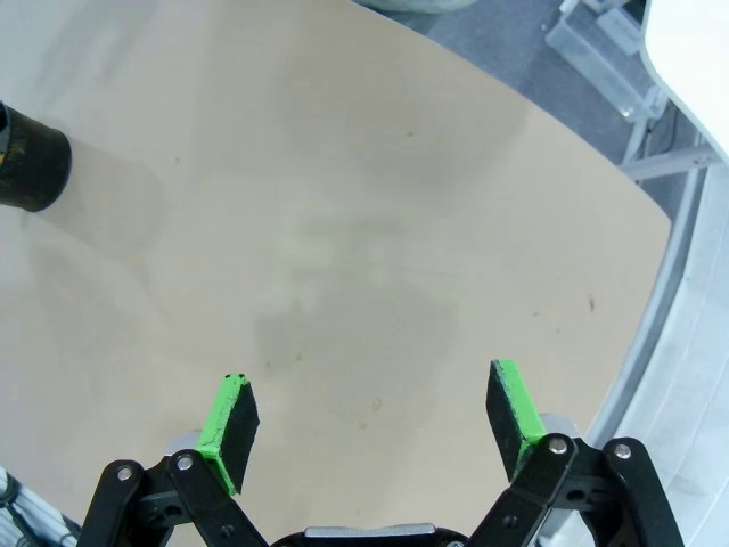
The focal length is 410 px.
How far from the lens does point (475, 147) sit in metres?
0.343

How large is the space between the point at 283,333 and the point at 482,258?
18.0 centimetres

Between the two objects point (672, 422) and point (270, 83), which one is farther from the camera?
point (672, 422)

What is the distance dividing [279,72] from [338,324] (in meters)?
0.221

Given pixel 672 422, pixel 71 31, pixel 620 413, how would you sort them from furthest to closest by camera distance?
1. pixel 620 413
2. pixel 672 422
3. pixel 71 31

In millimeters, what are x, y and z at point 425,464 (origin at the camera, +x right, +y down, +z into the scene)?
(55, 166, 350)

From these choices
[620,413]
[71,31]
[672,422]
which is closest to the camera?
[71,31]

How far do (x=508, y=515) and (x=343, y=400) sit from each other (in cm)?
27.6

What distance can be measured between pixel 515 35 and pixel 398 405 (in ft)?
4.793

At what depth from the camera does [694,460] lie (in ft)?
2.938

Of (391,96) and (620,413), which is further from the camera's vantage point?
(620,413)

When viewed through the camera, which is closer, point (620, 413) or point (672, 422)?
point (672, 422)

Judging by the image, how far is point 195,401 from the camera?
32.1cm

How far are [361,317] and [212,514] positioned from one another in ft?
0.869

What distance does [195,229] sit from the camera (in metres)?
0.316

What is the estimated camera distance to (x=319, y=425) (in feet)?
1.102

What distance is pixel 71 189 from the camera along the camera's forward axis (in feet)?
0.977

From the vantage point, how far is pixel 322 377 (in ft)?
1.098

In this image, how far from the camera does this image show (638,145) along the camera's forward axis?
4.501 feet

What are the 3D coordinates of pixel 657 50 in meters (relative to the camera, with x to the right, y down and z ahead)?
(0.364, -0.289, 0.361)

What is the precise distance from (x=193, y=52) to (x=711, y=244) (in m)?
1.781

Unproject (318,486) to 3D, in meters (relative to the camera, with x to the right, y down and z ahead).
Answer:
(-0.042, 0.182, 0.338)

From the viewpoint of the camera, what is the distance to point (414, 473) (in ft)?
1.145
